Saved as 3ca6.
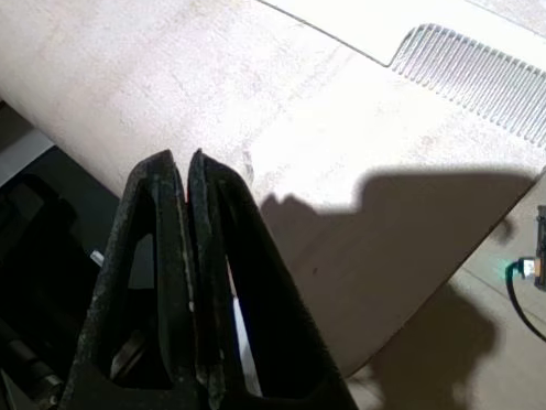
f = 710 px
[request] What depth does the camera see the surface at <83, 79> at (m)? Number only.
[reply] 0.245
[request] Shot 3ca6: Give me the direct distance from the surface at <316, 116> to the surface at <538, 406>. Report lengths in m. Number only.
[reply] 0.811
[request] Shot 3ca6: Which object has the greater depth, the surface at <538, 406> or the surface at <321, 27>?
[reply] surface at <538, 406>
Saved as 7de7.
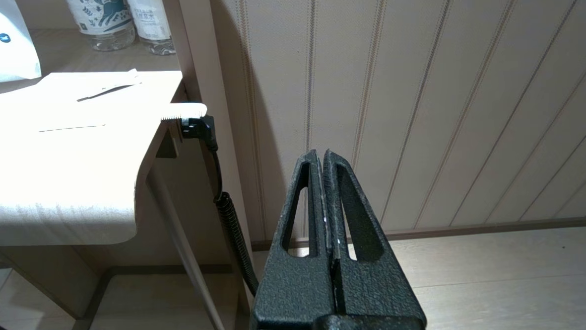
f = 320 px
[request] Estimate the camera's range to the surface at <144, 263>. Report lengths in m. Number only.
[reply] 0.941
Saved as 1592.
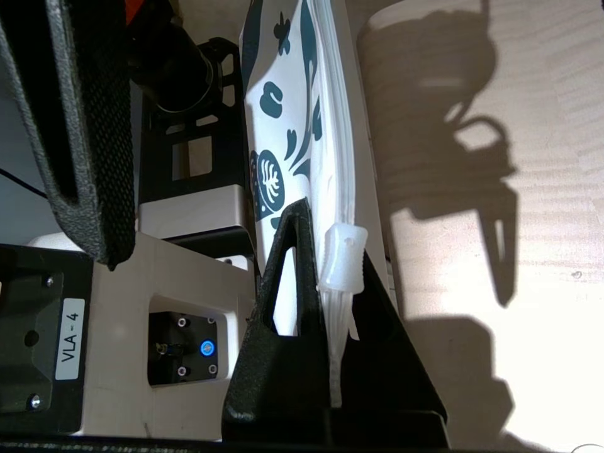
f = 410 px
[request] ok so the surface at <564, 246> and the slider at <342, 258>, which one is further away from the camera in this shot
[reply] surface at <564, 246>
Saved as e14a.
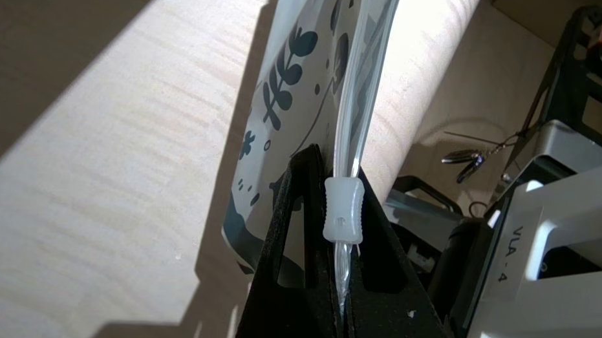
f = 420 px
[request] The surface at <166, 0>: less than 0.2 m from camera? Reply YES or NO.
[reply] NO
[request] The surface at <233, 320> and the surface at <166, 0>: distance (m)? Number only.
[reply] 0.206
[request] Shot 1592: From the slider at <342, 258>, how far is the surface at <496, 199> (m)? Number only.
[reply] 0.254
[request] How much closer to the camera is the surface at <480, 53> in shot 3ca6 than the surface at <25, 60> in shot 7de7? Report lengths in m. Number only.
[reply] 0.166
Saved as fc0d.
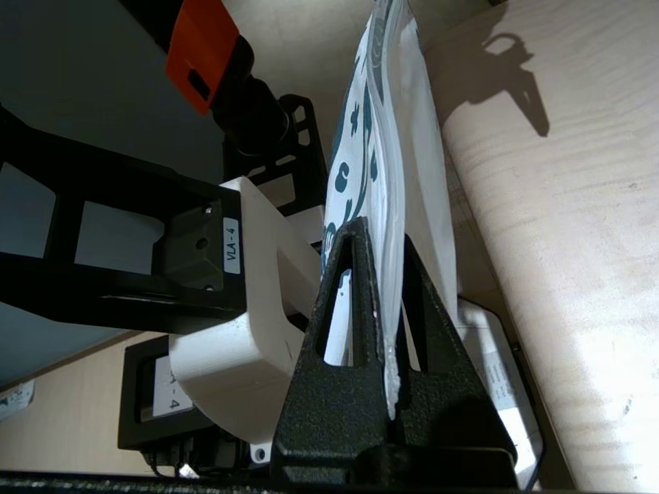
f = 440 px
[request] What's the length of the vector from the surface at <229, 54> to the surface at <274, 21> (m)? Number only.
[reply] 1.584
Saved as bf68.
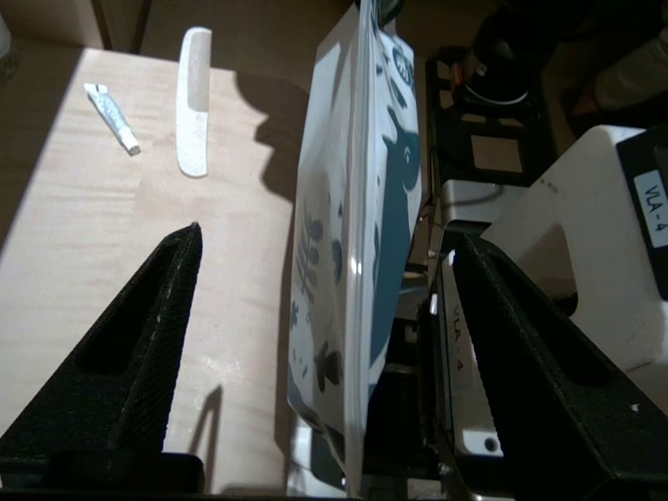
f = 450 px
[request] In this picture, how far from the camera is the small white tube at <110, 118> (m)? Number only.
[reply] 0.339
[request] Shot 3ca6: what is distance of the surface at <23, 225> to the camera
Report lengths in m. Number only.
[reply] 0.799
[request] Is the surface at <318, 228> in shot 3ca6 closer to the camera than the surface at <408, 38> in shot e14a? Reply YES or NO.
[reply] YES
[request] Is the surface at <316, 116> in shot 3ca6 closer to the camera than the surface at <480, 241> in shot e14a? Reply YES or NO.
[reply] YES
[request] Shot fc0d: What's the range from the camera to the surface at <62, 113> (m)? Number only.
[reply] 0.808
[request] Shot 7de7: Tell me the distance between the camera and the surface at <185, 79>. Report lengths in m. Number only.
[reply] 0.390
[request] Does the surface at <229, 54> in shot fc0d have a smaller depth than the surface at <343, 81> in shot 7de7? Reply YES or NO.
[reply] YES
